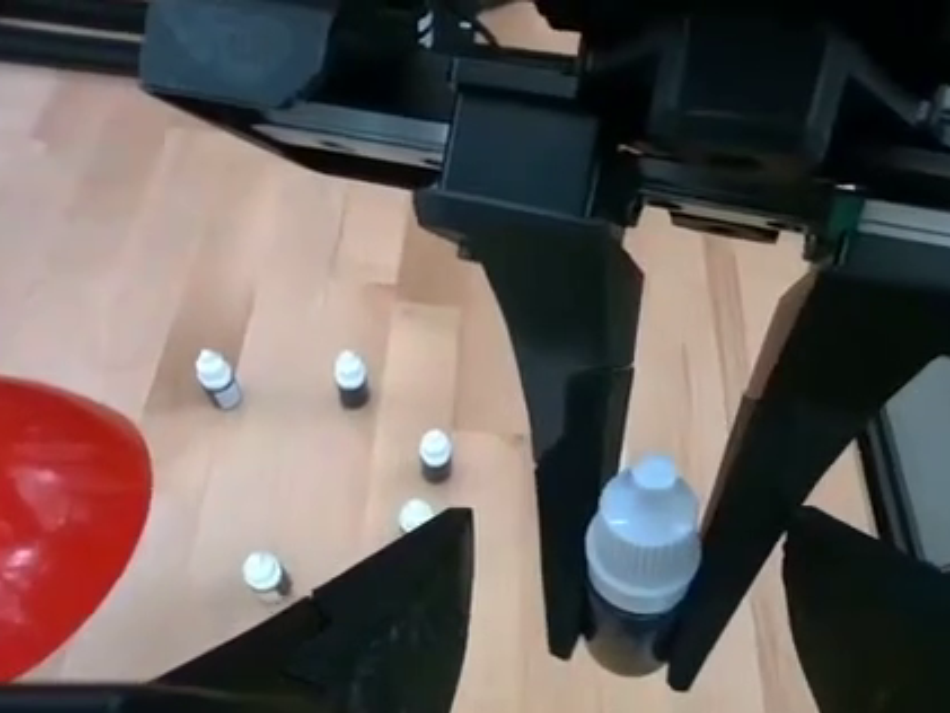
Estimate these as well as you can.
(1) Going sideways from the right border of the picture to the cap located at (x=262, y=565), would the path cross the white-capped bottle located at (x=644, y=544)'s horizontal position?
Solution: yes
(2) Going to the cap located at (x=262, y=565) and then back again, does the gripper move rightward first, in the camera's view?
Solution: no
(3) Where would you grab the white-capped bottle located at (x=644, y=544), its left or right side, to pull it in toward the middle of the image?
Solution: left
